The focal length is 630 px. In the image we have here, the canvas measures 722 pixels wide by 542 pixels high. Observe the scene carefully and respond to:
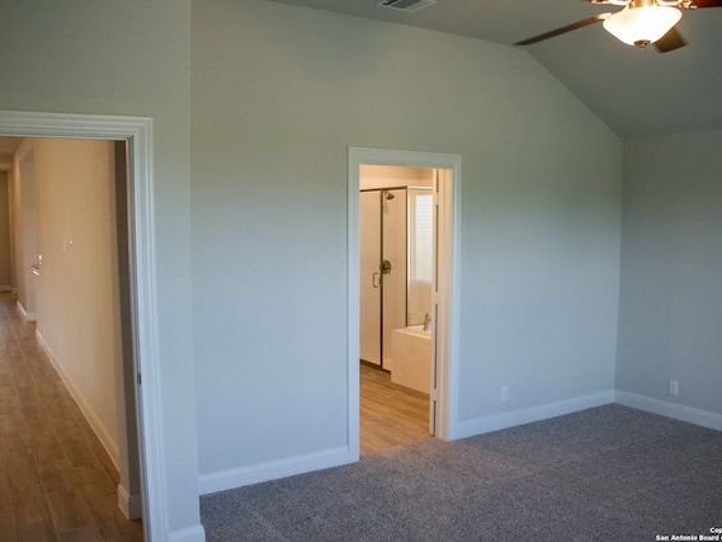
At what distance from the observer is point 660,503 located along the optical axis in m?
3.68

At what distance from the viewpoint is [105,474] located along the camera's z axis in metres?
4.15

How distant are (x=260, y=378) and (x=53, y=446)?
6.26 ft

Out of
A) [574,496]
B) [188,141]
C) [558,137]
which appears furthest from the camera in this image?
[558,137]

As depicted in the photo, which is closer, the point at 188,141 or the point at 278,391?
the point at 188,141

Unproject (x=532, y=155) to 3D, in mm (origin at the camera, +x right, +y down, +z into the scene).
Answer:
(1353, -912, 4976)

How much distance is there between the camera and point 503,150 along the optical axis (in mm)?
4818

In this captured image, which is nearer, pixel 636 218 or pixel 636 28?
pixel 636 28

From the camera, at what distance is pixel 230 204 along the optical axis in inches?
146

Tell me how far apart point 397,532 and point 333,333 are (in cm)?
134

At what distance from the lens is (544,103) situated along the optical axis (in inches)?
197

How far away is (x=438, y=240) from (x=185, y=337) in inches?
88.6

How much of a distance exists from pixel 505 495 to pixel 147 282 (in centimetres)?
242

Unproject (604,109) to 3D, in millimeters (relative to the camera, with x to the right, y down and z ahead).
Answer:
(2003, -1325, 5182)

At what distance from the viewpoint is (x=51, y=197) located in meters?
6.62

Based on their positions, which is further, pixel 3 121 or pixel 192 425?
pixel 192 425

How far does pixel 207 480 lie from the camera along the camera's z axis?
3765mm

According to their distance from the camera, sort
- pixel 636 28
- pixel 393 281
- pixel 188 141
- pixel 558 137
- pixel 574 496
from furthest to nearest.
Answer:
pixel 393 281, pixel 558 137, pixel 574 496, pixel 188 141, pixel 636 28

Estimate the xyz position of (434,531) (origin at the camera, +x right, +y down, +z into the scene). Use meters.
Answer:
(0.39, 1.38, 3.35)

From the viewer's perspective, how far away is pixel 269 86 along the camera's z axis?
3.79 m

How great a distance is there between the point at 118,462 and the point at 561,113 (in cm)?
418

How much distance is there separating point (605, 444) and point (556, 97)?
2.72m

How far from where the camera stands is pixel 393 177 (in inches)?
272
